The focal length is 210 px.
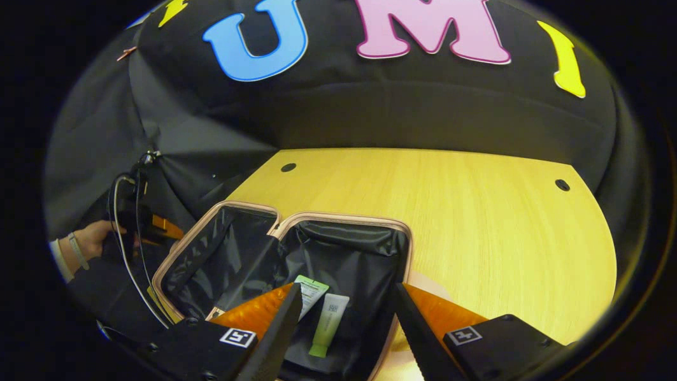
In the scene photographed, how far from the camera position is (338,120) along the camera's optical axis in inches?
21.76

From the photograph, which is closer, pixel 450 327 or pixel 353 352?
pixel 450 327

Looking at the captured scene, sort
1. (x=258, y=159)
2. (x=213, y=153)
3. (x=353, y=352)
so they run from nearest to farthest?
(x=353, y=352) → (x=213, y=153) → (x=258, y=159)

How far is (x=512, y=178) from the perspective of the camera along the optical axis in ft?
1.301

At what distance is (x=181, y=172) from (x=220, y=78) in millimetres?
401

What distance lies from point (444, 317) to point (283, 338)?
0.301 feet

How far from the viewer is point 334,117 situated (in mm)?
548

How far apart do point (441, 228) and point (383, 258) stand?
0.143m

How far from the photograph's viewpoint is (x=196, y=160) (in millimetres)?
584

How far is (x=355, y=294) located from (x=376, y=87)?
1.643 feet

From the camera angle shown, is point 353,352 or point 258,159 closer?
point 353,352

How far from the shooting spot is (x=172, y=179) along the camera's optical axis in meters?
0.572

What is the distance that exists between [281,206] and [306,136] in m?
0.274

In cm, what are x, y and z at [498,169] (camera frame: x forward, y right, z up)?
(43.5, 44.5, 7.2)

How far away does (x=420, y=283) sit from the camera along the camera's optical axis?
0.255m

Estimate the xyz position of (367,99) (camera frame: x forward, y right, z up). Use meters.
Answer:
(0.472, 0.074, 0.268)

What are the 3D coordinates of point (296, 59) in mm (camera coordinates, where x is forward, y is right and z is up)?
(393, -104, 365)

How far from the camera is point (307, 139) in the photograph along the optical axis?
64.5 centimetres

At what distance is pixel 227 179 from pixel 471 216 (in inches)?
31.41

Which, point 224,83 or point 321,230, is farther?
point 224,83

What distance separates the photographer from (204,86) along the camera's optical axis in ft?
1.514

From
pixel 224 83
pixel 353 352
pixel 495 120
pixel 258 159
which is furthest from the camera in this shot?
pixel 258 159

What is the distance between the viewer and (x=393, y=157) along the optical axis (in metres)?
0.575
